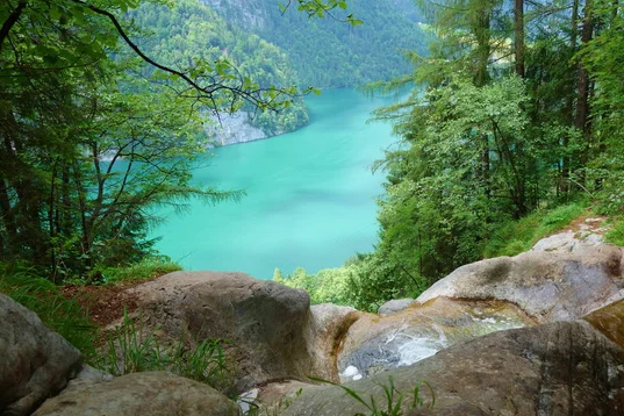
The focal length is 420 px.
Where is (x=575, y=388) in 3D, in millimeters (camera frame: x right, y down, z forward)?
(1592, 1090, 2533)

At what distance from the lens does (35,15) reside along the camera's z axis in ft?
8.98

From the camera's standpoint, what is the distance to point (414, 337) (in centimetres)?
646

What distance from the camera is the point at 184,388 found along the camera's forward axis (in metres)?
1.86

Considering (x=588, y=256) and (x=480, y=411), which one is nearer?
(x=480, y=411)

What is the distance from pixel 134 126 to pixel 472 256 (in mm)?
9142

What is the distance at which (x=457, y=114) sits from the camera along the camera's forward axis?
1147 centimetres

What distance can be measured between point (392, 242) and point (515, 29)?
7.11 m

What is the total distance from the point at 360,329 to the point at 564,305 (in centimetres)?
320

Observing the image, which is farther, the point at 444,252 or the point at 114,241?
the point at 444,252

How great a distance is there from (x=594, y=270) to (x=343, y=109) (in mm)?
65913

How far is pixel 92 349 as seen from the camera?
8.03ft

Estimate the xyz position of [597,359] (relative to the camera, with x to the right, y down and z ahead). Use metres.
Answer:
(1.91, 1.02, 2.81)

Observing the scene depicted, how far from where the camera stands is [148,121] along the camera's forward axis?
827 cm

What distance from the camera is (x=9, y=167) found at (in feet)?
16.1

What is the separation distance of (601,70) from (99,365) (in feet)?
28.0

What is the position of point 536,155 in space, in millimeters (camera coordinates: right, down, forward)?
(5707, -1348, 10630)

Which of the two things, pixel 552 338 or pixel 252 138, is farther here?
pixel 252 138

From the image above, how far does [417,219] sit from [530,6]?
7197mm

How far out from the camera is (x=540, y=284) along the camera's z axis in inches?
278

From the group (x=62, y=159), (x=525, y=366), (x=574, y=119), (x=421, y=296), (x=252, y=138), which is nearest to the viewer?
(x=525, y=366)

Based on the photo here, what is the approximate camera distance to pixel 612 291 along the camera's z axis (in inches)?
241

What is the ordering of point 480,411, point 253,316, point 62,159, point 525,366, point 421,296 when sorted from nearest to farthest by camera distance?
1. point 480,411
2. point 525,366
3. point 253,316
4. point 62,159
5. point 421,296
